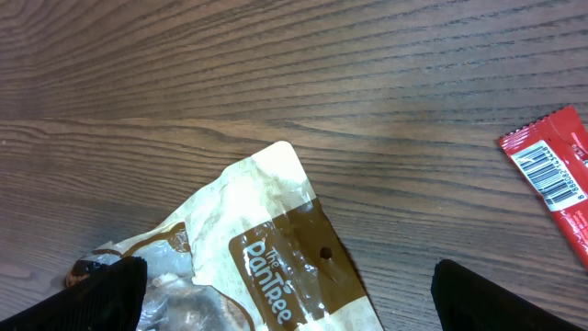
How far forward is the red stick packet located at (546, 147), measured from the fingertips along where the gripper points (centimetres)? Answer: 6.6 centimetres
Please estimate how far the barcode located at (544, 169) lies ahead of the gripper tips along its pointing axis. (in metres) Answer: 0.063 metres
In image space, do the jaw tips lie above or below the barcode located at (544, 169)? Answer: below
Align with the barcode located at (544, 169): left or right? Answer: right
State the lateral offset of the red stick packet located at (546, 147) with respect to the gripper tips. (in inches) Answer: right: 5.0 inches
